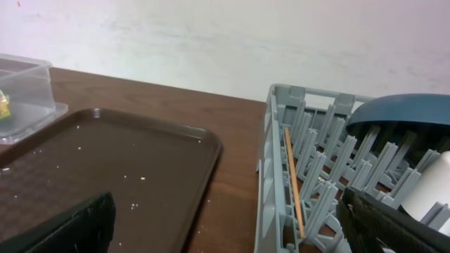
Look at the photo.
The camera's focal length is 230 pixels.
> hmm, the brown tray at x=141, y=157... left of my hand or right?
left
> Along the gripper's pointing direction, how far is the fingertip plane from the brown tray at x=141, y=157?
0.241 metres
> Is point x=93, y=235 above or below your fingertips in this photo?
below
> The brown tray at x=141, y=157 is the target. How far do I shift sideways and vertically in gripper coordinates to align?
left: 0.133 metres and down: 0.130 metres
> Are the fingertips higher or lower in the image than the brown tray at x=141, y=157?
lower
